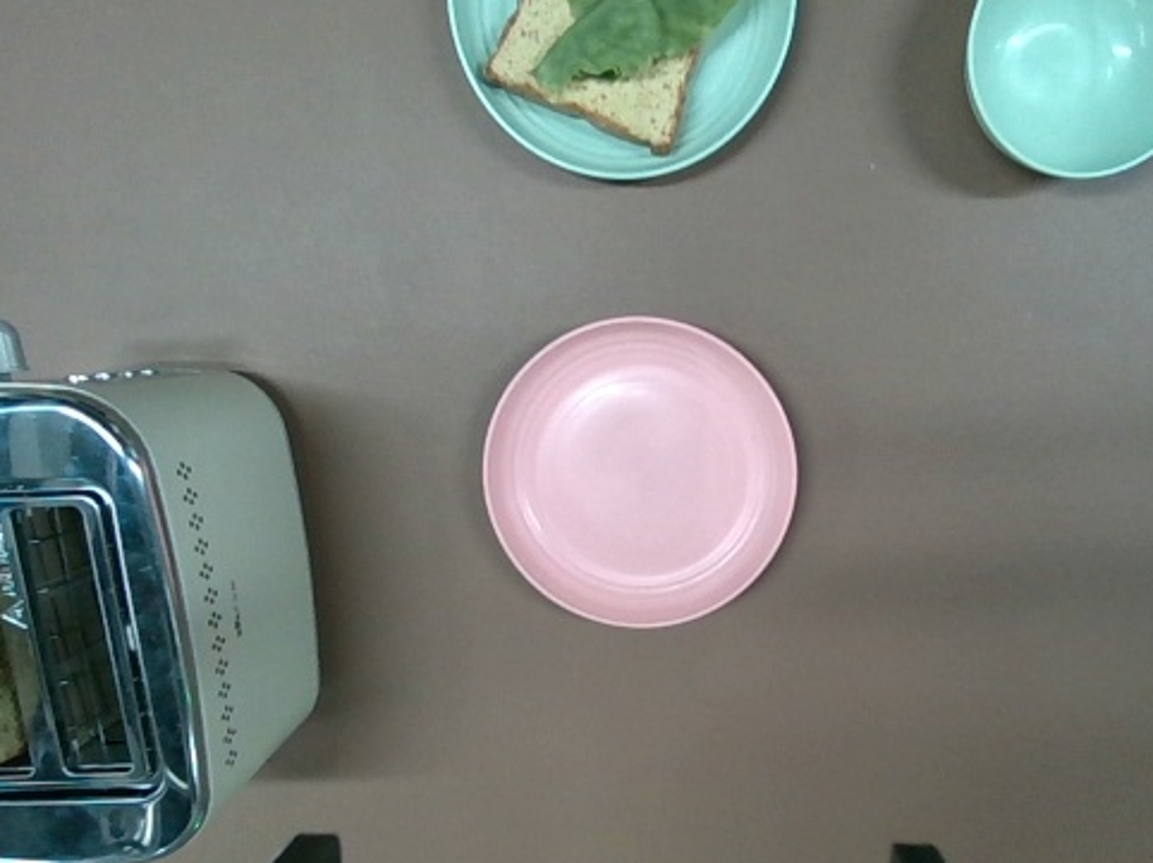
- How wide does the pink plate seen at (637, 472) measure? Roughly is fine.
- 199 millimetres
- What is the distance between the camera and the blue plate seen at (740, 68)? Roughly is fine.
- 540 millimetres
